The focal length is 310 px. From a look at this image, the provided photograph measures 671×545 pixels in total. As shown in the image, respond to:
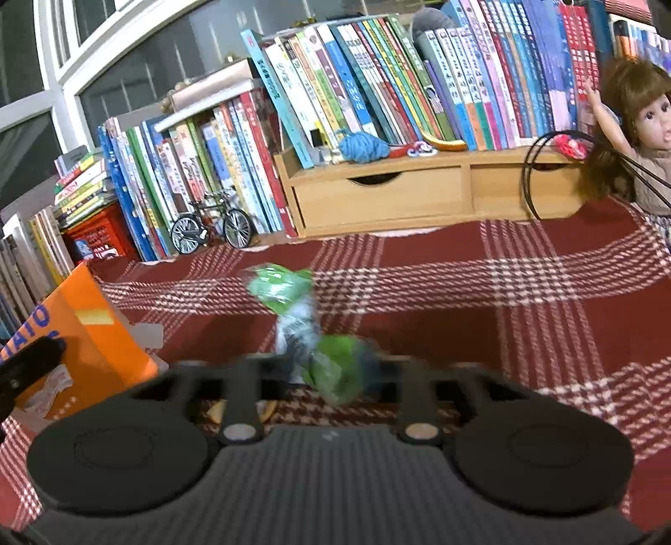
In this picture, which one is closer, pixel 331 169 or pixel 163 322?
pixel 163 322

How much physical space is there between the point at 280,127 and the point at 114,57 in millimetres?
610

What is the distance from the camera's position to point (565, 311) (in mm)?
209

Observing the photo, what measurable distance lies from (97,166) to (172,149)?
0.187 meters

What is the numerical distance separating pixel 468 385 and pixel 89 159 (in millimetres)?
705

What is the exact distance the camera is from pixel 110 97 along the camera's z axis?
666mm

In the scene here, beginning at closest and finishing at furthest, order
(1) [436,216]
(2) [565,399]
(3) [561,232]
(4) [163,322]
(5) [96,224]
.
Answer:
(2) [565,399]
(3) [561,232]
(4) [163,322]
(1) [436,216]
(5) [96,224]

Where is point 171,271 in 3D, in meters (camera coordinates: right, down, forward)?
(-0.259, 0.005, 0.455)

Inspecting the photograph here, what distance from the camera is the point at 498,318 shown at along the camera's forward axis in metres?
0.230

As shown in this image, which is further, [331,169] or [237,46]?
[237,46]

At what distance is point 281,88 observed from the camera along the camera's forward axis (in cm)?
40.4

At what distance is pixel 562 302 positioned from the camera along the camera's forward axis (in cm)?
21.8

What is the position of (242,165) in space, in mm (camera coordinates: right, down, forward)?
(-144, -163, 465)

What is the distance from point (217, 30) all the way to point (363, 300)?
2.357 ft

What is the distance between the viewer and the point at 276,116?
0.422 meters

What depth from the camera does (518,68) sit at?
297 mm

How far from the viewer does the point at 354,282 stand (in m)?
0.322
